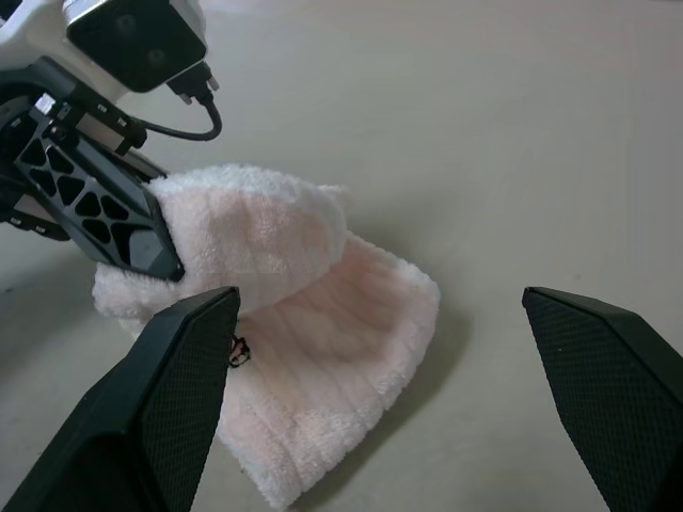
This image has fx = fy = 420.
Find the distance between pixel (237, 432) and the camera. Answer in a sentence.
The depth is 0.188 m.

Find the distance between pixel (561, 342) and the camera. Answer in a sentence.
The depth is 0.086 m.

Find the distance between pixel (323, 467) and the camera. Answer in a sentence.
The depth is 0.185 m.

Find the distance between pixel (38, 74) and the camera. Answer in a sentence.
The depth is 0.150 m.

